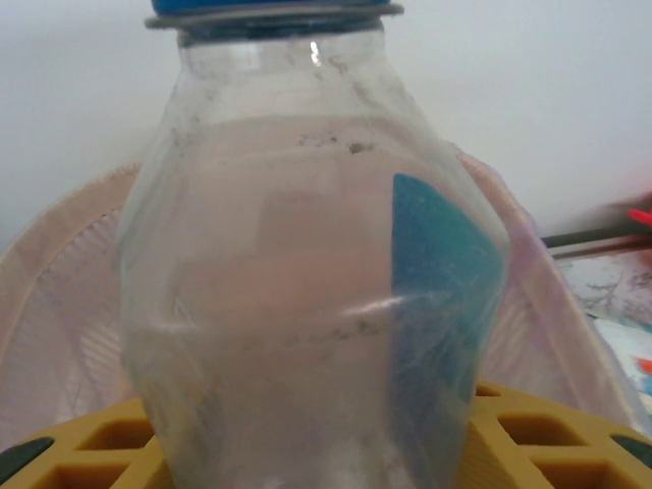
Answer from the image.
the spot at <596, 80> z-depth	33.8 centimetres
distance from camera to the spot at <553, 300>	16.5 centimetres
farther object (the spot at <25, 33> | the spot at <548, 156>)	the spot at <548, 156>
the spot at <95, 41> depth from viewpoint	26.8 centimetres
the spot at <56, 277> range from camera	19.2 centimetres
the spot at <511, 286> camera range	19.1 centimetres
